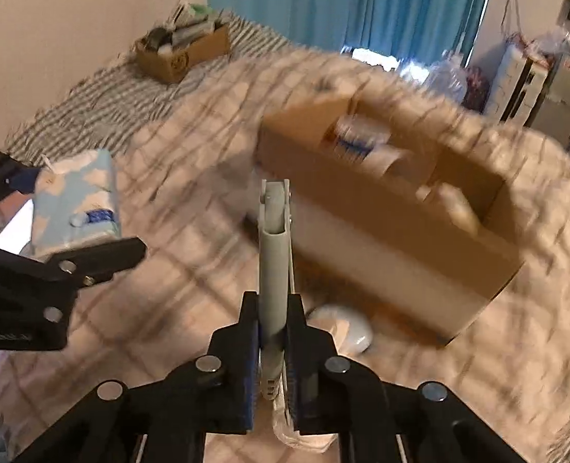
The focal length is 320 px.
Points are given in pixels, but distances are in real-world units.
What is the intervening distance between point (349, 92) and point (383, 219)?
32.1 cm

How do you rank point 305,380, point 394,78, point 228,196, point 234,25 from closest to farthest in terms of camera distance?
point 305,380 < point 228,196 < point 394,78 < point 234,25

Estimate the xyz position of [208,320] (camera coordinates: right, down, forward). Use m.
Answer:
(-0.060, 0.072, 0.242)

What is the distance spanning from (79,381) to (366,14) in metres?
2.643

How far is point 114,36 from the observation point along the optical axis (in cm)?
65.3

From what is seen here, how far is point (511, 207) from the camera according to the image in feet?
0.791

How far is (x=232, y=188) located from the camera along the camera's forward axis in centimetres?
34.0

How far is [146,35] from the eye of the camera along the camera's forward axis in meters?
0.619

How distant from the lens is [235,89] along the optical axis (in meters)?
0.532

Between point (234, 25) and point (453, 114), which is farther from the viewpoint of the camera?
point (234, 25)

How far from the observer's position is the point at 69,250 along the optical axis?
0.124 m

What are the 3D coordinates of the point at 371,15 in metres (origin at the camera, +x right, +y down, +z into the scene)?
(0.688, -1.644, 1.973)

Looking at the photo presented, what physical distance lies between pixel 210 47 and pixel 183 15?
0.367 feet

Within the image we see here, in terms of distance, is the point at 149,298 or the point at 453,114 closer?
the point at 149,298

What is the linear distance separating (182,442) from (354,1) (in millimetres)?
2576

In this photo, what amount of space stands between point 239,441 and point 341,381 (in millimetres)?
140

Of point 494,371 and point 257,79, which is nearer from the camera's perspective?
point 494,371

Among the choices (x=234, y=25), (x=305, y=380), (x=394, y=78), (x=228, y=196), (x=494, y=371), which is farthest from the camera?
(x=234, y=25)

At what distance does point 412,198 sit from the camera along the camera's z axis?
0.189m

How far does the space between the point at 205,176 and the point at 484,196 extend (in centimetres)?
32.2

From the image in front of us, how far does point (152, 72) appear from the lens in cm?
66.4

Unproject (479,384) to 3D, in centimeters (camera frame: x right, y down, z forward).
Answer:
(16.0, 12.5, 20.2)

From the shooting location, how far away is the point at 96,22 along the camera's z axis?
580 millimetres
